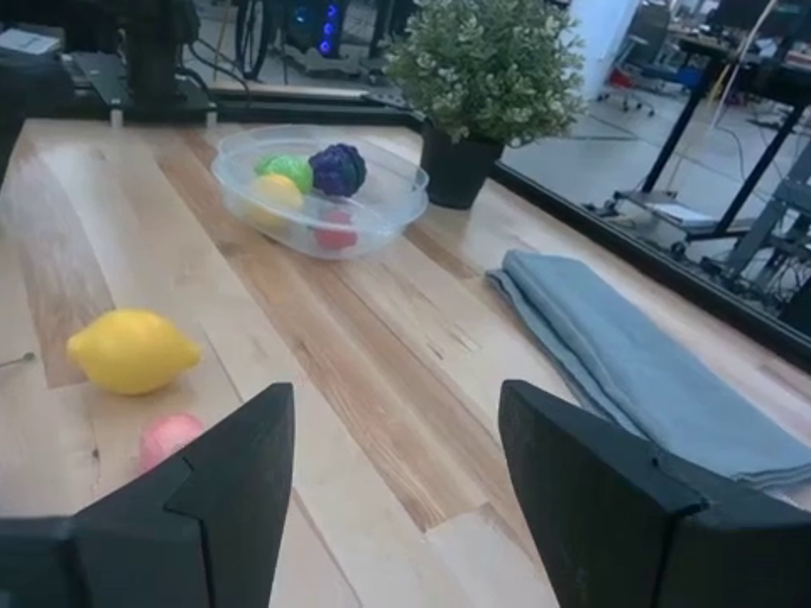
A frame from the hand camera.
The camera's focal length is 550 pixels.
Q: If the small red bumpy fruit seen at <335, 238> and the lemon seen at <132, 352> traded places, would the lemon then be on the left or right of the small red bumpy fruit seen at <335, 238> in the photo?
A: right
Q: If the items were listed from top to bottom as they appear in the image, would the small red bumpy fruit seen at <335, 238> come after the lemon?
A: no
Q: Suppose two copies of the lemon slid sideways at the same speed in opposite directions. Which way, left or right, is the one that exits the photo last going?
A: right
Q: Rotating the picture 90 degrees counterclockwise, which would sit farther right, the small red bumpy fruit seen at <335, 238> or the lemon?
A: the lemon
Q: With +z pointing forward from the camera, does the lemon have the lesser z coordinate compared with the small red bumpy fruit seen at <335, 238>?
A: yes
